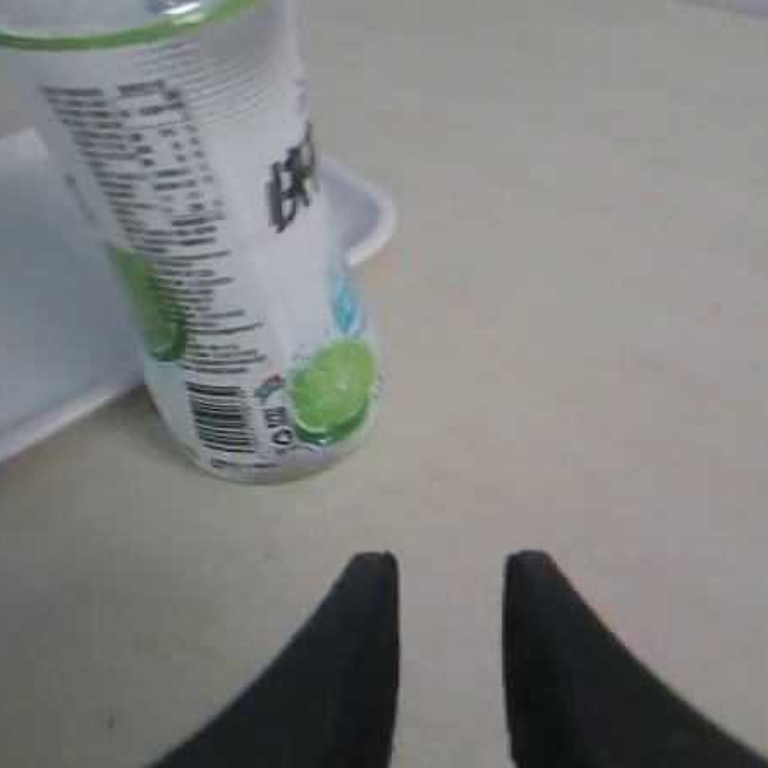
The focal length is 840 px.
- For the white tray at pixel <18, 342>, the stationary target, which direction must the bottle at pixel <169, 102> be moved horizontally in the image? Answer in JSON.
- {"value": "left"}
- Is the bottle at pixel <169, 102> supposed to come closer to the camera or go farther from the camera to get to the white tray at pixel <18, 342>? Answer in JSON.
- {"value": "farther"}
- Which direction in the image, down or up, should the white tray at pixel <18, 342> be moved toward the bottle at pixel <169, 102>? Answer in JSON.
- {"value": "up"}
